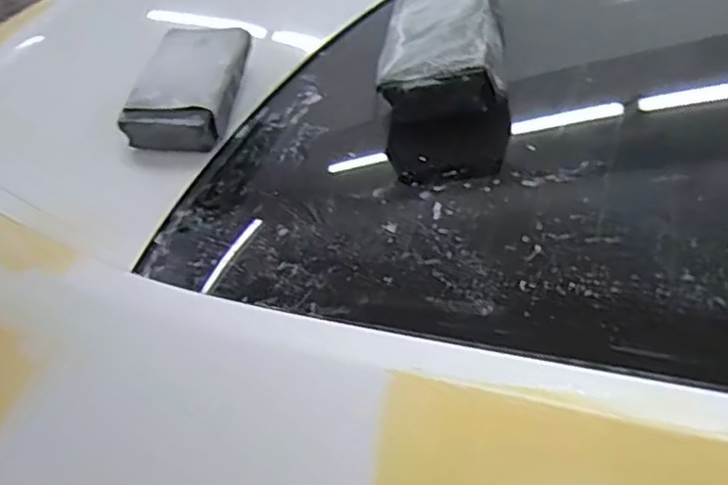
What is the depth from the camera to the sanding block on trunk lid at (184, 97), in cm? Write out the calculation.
Opposite edges: (129, 144), (249, 33)
True span across the line of sight ≈ 13.4 cm
Apparent span = √((249 - 129)² + (144 - 33)²) = 163 px
Focal length ≈ 690 px
Distance from the camera = focal length × true span / apparent span = 690 × 13.4 / 163 = 56.7 cm
